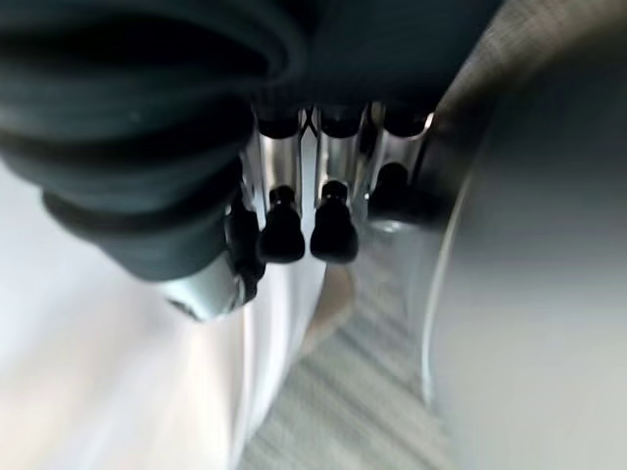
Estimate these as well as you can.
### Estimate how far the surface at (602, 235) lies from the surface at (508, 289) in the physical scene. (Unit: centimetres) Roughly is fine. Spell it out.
Three centimetres

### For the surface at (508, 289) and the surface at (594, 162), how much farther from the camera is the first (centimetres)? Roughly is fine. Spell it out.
Two centimetres

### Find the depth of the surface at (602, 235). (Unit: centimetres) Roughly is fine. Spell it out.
Seven centimetres

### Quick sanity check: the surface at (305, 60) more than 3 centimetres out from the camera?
Yes

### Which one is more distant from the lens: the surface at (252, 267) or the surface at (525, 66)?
The surface at (252, 267)

